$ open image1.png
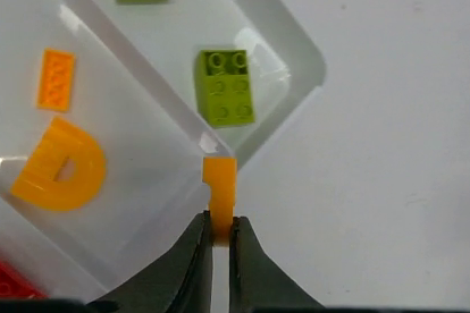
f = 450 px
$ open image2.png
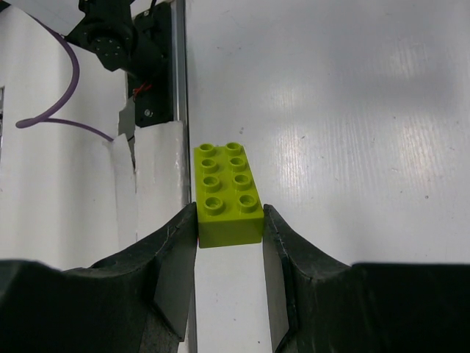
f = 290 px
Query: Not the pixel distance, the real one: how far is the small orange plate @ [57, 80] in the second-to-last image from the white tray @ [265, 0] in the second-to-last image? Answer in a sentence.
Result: distance from the small orange plate @ [57, 80] in the second-to-last image to the white tray @ [265, 0] in the second-to-last image is roughly 136 millimetres
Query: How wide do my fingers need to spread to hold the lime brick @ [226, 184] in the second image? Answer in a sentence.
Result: The lime brick @ [226, 184] in the second image is roughly 30 millimetres across.
